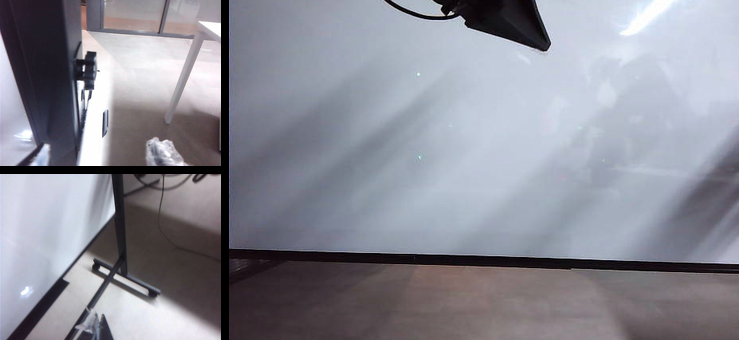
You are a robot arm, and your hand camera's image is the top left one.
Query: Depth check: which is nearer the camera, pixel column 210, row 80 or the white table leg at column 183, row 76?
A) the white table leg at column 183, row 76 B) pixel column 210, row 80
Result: A
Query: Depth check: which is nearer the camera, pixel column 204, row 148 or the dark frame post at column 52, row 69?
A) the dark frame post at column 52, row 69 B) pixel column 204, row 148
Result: A
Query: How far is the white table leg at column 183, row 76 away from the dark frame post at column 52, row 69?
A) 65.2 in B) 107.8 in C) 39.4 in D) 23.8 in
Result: C
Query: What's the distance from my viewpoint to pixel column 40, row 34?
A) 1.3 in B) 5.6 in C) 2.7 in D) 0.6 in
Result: C
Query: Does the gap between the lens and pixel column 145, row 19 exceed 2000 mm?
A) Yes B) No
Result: A
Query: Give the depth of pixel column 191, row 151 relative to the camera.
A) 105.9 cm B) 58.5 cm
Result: A
